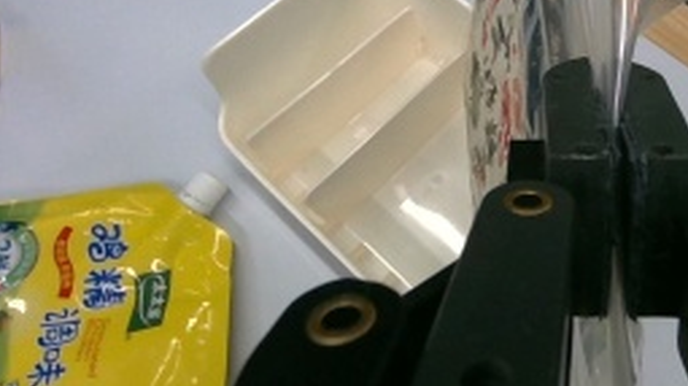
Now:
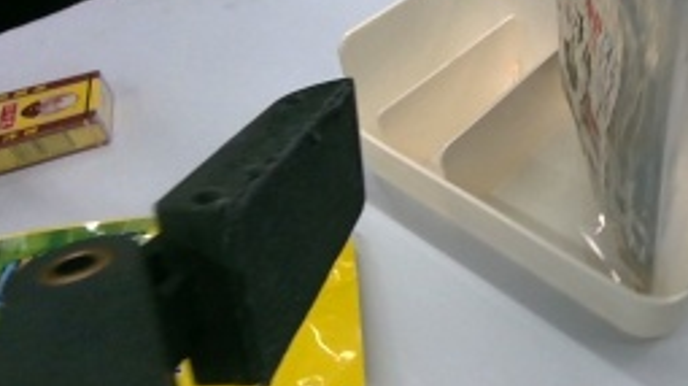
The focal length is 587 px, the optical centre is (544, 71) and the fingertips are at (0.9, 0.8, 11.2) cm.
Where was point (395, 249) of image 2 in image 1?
[270, 241]
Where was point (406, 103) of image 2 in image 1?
[277, 126]
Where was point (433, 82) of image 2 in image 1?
[309, 98]
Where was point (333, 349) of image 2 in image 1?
[187, 374]
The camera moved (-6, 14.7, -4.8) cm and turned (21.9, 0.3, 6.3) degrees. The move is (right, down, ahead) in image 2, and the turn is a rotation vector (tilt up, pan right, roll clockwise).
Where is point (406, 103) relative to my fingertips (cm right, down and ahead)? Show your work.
Match in image 1: (277, 126)
Lens distortion: small
Corrected for the turn = (277, 126) rotated by (-21.9, -0.3, -6.3) degrees = (260, 409)
Parallax in y = 409 − 103 = 306 px
Pixels from centre = 409 − 71 = 338 px
Depth = (focal length × move down − pixels from centre × move ahead) / parallax = (587 × 14.7 − 338 × (-4.8)) / 306 = (8628.9 − (-1622.4)) / 306 = 10251.3 / 306 = 33.5 cm
Right of the camera = (x − centre x) × depth / focal length = (406 − 544) × 33.5 / 587 = -7.9 cm
Down from the camera = (y − centre y) × depth / focal length = (103 − 71) × 33.5 / 587 = 1.8 cm
From the fingertips = (right, down, depth) − fingertips = (-7.9, 1.8, 33.5) − (0.9, 0.8, 11.2) = (-8.8, 1.0, 22.3) cm
Between the fingers? no
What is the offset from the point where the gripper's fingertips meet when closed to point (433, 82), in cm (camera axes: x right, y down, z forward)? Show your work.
Match in image 1: (309, 98)
Lens distortion: small
Corrected for the turn = (309, 98) rotated by (-21.9, -0.3, -6.3) degrees = (298, 369)
Parallax in y = 369 − 82 = 287 px
Pixels from centre = 369 − 71 = 298 px
Depth = (focal length × move down − pixels from centre × move ahead) / parallax = (587 × 14.7 − 298 × (-4.8)) / 287 = (8628.9 − (-1430.4)) / 287 = 10059.3 / 287 = 35.0 cm
Right of the camera = (x − centre x) × depth / focal length = (433 − 544) × 35.0 / 587 = -6.6 cm
Down from the camera = (y − centre y) × depth / focal length = (82 − 71) × 35.0 / 587 = 0.7 cm
From the fingertips = (right, down, depth) − fingertips = (-6.6, 0.7, 35.0) − (0.9, 0.8, 11.2) = (-7.5, -0.1, 23.8) cm
Between the fingers? no
